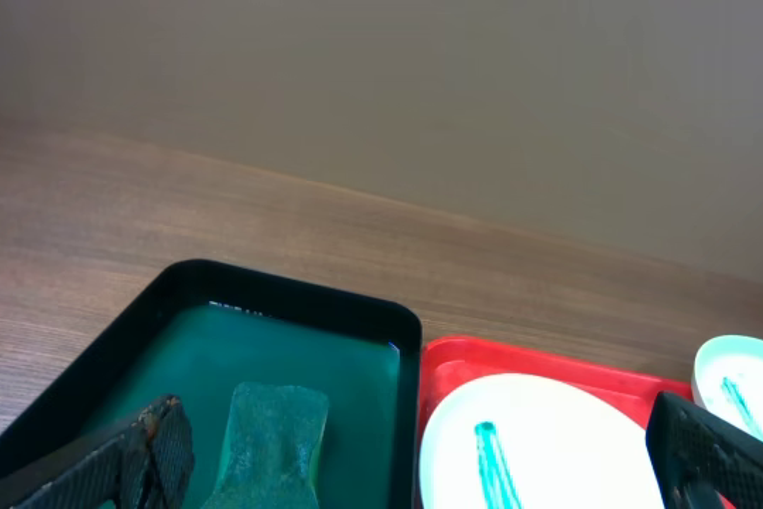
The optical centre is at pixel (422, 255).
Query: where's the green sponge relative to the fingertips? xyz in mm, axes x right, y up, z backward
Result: (-78, -55, -153)
